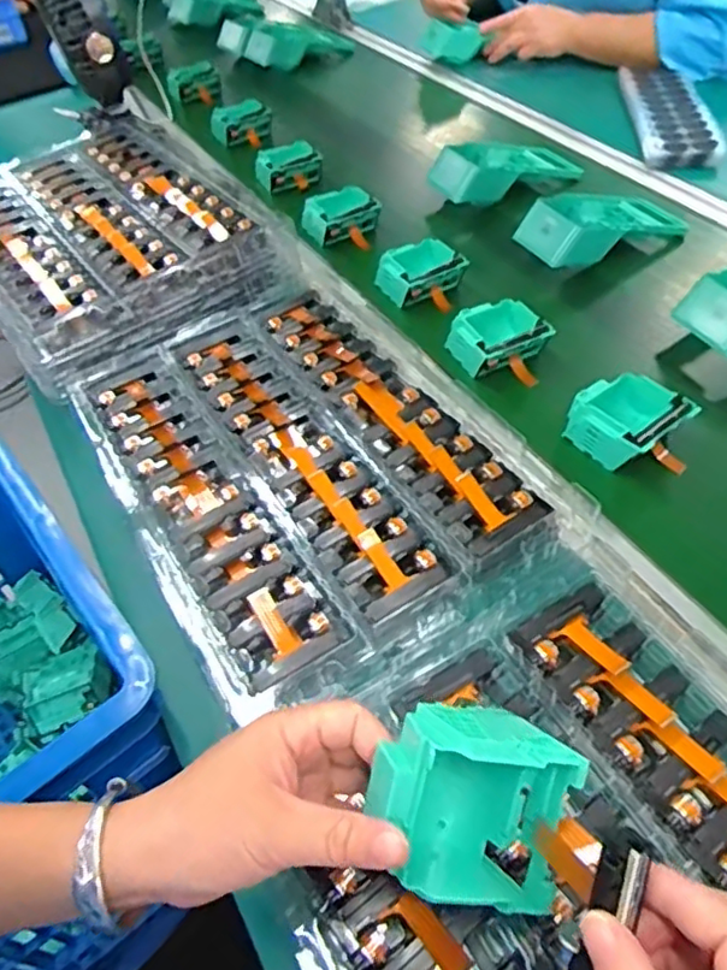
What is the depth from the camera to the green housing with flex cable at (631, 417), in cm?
55.3
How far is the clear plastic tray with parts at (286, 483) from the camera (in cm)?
53.9
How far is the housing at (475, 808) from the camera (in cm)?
30.7
